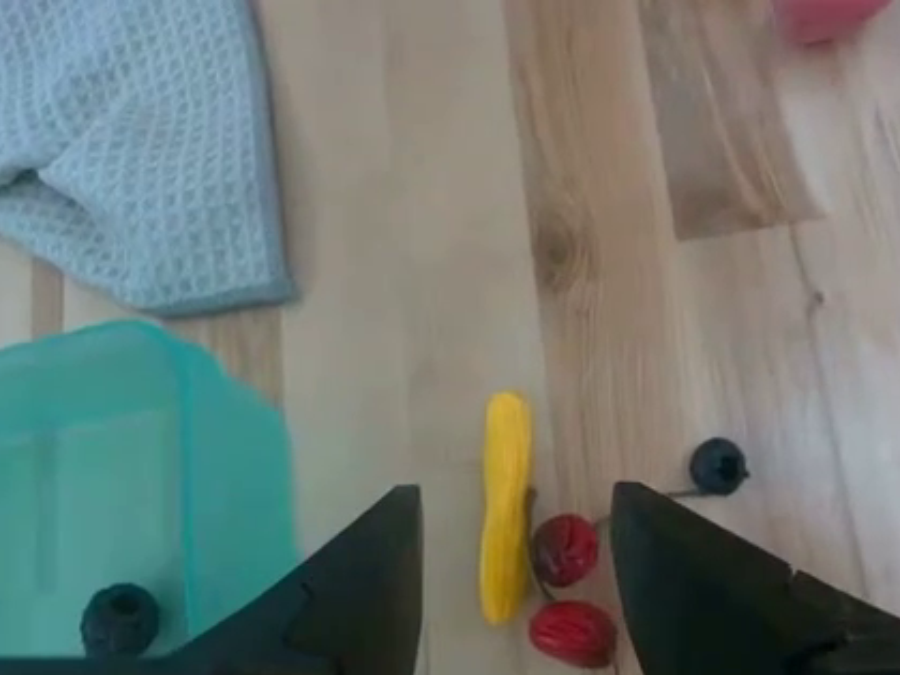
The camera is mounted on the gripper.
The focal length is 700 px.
(1) Suppose a camera move to centre the mint-green tupperware is too large. Which side of centre will the mint-green tupperware end up on, left or right?
Solution: right
(2) Suppose the picture is shown in a mirror. Does the mint-green tupperware then appear on the left?
Solution: no
(3) If sunlight bounced off a mirror at the dark berry and landed on the yellow banana, which way in the frame would the reflected light travel, left or right?
Solution: left
(4) If something is placed just left of the dark berry in the picture, is it on the side of the dark berry that faces the yellow banana?
Solution: yes
